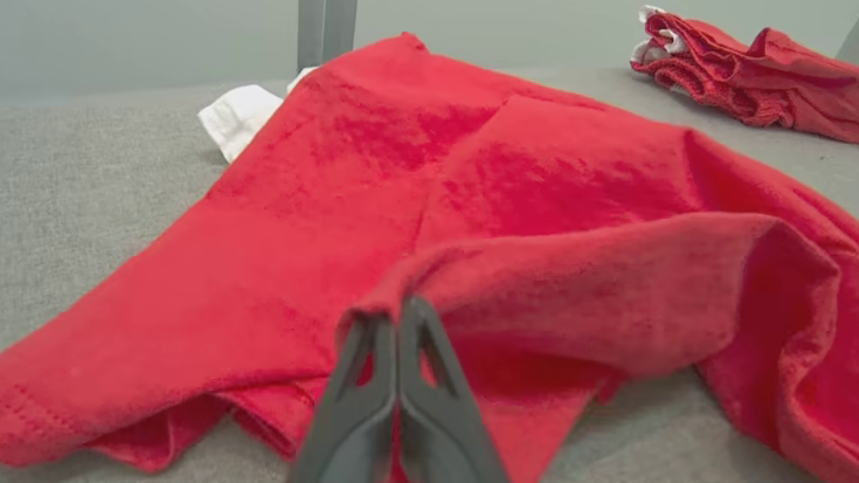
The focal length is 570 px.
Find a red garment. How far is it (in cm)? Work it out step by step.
Location: (773, 82)
Edge pixels: (761, 125), (777, 31)
Size in the image = sqrt((777 - 761)**2 + (125 - 31)**2) = 95 px
Actual size ~ 6.2 cm
Distance = focal length * actual size / size in the image = 570 * 6.2 / 95 = 37.2 cm
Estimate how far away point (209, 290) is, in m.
0.189
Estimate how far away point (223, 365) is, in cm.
16.1
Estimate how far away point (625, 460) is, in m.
0.186
